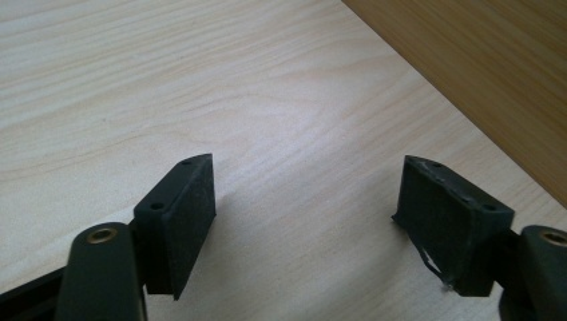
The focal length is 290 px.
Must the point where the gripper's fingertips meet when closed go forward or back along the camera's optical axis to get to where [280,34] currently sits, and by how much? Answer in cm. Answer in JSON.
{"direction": "forward", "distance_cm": 3.9}

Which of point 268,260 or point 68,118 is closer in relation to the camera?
point 268,260

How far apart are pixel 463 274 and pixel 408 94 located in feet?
0.298

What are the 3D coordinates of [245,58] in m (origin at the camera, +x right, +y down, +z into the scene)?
(-0.019, -0.051, 0.144)

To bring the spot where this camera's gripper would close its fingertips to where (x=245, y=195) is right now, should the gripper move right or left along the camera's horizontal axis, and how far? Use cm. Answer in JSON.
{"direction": "left", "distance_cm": 2.4}

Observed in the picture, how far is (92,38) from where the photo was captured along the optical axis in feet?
0.493

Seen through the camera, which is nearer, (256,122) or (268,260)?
(268,260)

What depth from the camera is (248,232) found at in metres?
0.102

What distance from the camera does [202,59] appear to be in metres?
0.143

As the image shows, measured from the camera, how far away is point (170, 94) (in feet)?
0.434

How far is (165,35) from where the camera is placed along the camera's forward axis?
0.152 meters

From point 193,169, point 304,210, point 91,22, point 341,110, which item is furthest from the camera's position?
point 91,22

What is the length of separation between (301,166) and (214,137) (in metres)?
0.038

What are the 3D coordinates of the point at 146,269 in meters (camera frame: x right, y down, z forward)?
(-0.031, 0.024, 0.065)

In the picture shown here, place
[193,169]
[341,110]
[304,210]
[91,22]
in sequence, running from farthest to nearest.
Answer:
[91,22] → [341,110] → [304,210] → [193,169]

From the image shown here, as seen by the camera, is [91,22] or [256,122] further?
[91,22]

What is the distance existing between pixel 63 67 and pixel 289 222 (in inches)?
5.25

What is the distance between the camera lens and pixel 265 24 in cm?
15.7

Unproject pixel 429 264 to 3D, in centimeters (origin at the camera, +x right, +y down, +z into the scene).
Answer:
(4.9, 3.4, 9.6)

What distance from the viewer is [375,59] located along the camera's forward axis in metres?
0.144

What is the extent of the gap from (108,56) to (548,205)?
20.1cm

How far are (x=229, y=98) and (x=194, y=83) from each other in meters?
0.019

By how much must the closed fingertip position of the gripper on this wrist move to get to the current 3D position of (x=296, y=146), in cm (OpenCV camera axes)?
(-0.4, -1.3, 0.5)

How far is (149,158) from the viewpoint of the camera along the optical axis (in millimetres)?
116

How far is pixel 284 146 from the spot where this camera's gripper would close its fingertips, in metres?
0.017

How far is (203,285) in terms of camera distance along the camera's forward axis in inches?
3.68

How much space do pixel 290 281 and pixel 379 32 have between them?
0.129m
